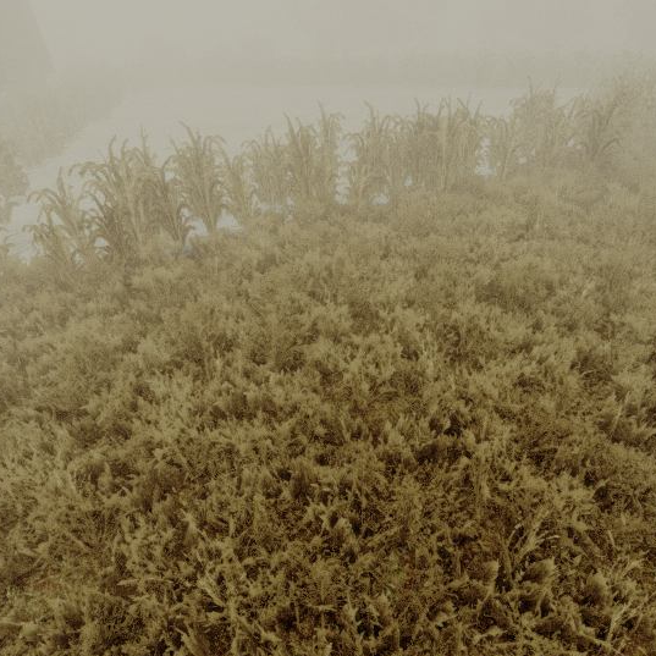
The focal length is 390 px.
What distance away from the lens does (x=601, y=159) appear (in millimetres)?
8465

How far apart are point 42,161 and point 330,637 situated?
15.8 meters

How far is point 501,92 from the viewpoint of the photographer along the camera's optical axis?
72.6 ft

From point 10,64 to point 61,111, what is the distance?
581 cm

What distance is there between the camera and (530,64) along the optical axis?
21073mm

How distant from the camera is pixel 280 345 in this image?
4.40 meters

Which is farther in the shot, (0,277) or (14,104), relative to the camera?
(14,104)

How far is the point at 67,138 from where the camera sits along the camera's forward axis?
1585cm

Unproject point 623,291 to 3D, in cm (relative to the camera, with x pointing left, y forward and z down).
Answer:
(-363, 466, -46)

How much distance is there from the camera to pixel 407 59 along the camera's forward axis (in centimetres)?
2401

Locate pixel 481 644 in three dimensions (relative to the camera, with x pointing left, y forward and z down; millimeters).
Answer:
(-965, 2545, 1959)

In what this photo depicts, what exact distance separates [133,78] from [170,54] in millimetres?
14654

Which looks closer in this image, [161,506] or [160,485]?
[161,506]

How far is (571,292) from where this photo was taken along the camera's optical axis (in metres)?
4.95

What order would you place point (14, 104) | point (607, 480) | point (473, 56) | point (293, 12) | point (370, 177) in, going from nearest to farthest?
point (607, 480)
point (370, 177)
point (14, 104)
point (473, 56)
point (293, 12)

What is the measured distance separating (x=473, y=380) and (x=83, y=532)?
3446mm

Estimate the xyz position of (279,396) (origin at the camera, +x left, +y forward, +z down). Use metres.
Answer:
(0.47, 3.86, 0.65)

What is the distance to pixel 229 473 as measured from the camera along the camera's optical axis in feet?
11.0

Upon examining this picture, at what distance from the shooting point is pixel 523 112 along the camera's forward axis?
1024 centimetres

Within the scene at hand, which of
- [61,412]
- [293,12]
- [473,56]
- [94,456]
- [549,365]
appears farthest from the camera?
[293,12]

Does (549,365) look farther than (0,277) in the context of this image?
No

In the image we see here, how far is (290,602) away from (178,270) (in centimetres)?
418
